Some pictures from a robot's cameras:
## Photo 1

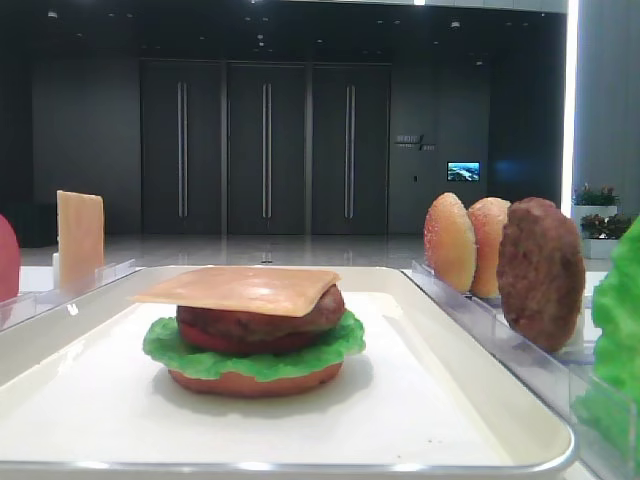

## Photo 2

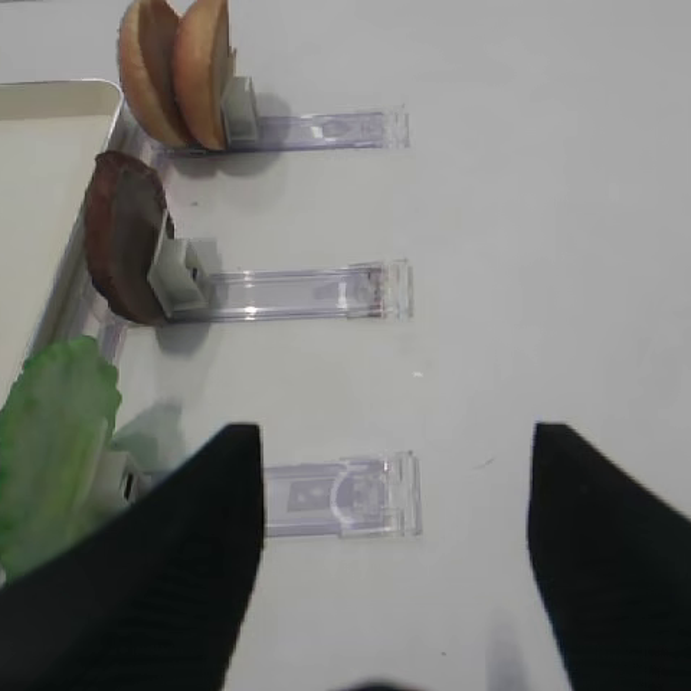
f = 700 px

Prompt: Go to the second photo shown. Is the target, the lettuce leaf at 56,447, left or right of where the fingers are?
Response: Left.

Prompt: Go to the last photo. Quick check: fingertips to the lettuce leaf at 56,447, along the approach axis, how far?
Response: Around 0.137 meters.

